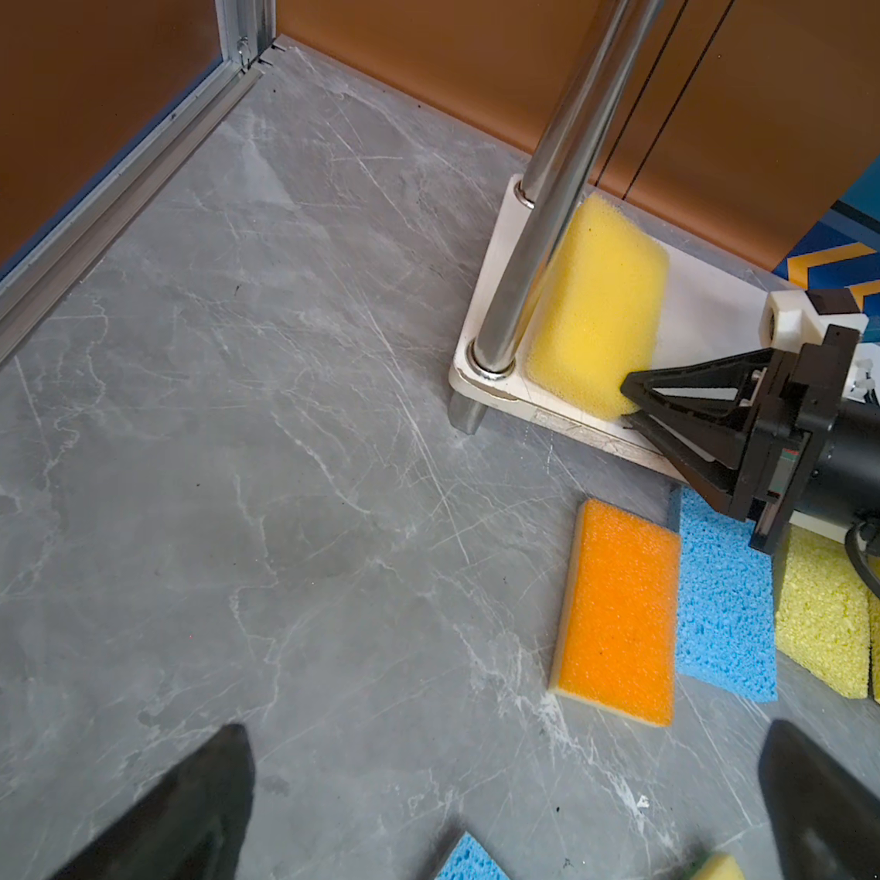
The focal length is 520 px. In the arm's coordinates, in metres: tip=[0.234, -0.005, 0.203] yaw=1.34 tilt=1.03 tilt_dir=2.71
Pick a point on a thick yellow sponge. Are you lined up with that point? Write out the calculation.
Thick yellow sponge: pixel (596, 306)
Spot straight below the gripper: (373, 774)
Offset right in the image ≈ 0.092 m
Offset up in the image ≈ 0.226 m
Image right, in the arm's axes = (cos(yaw), sin(yaw)) = (cos(1.34), sin(1.34)) = (0.229, 0.973)
Image up, in the arm's axes = (-sin(yaw), cos(yaw)) = (-0.973, 0.229)
Move = offset right * image right + offset up * image up = 0.092 * (0.229, 0.973) + 0.226 * (-0.973, 0.229) = (-0.199, 0.141) m
New position = tip + move = (0.234, -0.005) + (-0.199, 0.141) = (0.035, 0.136) m
Distance to move = sqrt((-0.199)^2 + 0.141^2) = 0.244 m
Lined up (within 0.02 m)? 0.244 >= 0.02, so no
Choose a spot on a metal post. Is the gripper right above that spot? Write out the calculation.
Metal post: pixel (550, 184)
Spot straight below the gripper: (373, 774)
Offset right in the image ≈ 0.026 m
Offset up in the image ≈ 0.191 m
Image right, in the arm's axes = (cos(yaw), sin(yaw)) = (cos(1.34), sin(1.34)) = (0.229, 0.973)
Image up, in the arm's axes = (-sin(yaw), cos(yaw)) = (-0.973, 0.229)
Move = offset right * image right + offset up * image up = 0.026 * (0.229, 0.973) + 0.191 * (-0.973, 0.229) = (-0.180, 0.069) m
New position = tip + move = (0.234, -0.005) + (-0.180, 0.069) = (0.054, 0.064) m
Distance to move = sqrt((-0.180)^2 + 0.069^2) = 0.193 m
Lined up (within 0.02 m)? 0.193 >= 0.02, so no
